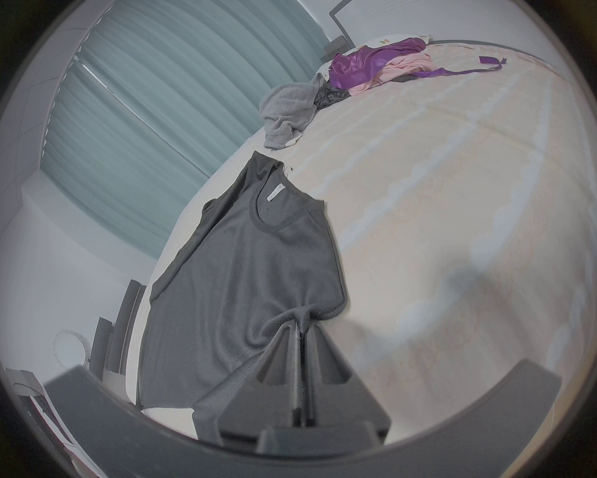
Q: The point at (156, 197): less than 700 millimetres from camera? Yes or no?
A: No.
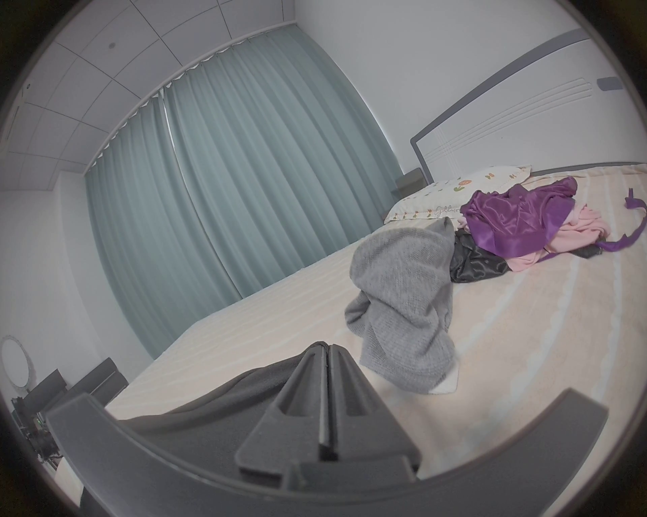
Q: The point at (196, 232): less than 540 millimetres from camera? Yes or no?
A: No.
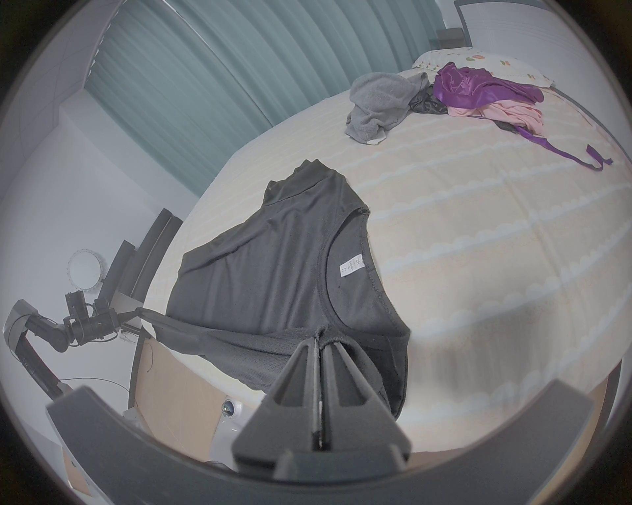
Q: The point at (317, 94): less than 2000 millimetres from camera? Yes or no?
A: Yes.
